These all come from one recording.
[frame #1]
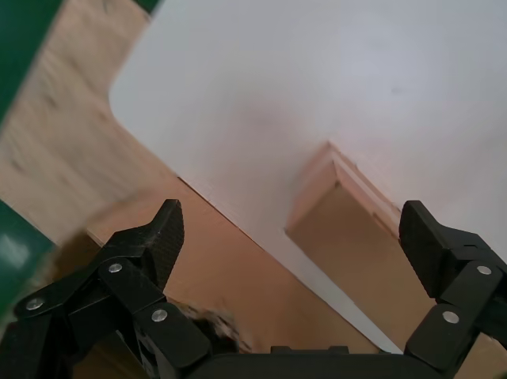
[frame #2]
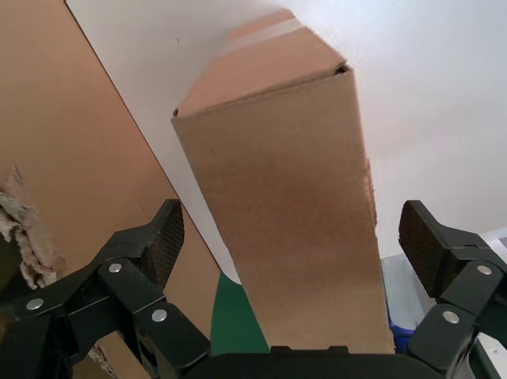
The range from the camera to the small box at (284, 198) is 0.107 metres.
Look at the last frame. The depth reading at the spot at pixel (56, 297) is 0.098 metres.
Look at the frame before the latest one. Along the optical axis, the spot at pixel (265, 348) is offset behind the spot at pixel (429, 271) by 0.197 metres.
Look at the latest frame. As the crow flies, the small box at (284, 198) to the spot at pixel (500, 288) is 0.071 metres.
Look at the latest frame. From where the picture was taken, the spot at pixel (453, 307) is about 0.083 metres away.
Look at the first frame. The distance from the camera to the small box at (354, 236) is 0.219 metres.
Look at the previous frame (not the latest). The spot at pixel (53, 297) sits 0.097 metres from the camera.
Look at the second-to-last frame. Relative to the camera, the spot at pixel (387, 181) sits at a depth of 0.411 metres.
